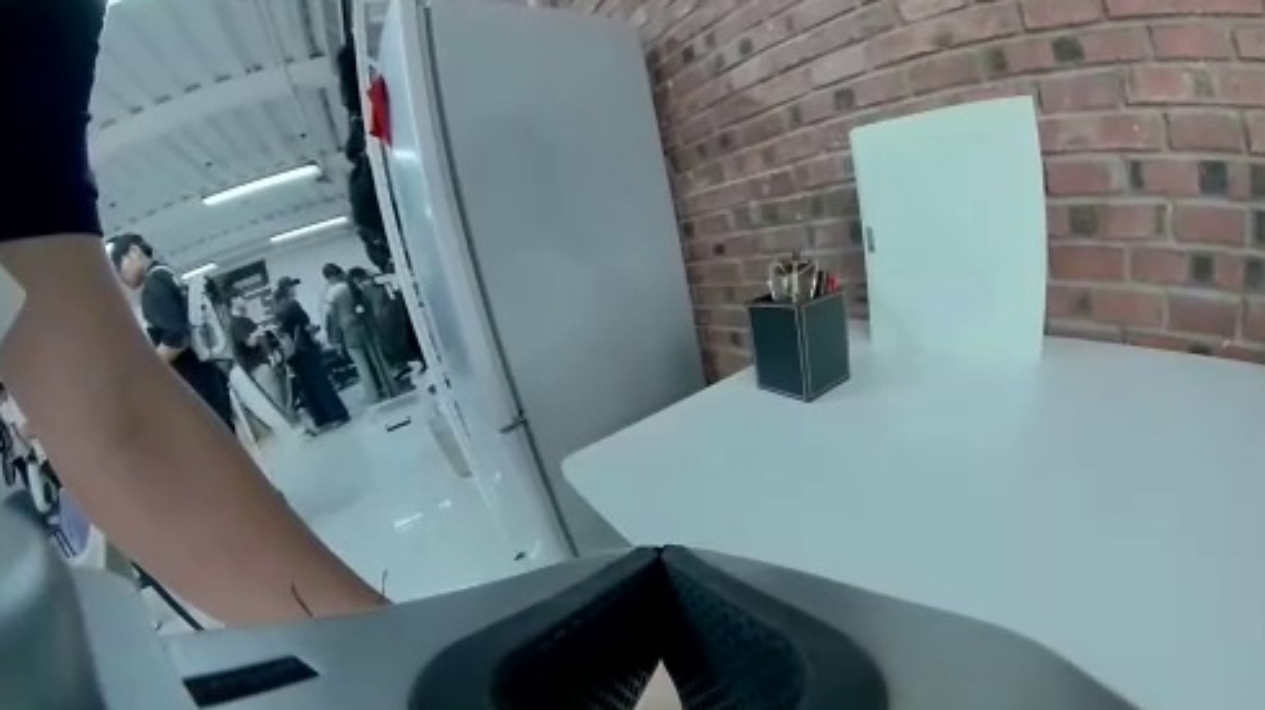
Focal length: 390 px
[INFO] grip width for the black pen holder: 0.115 metres.
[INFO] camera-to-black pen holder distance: 0.429 metres.
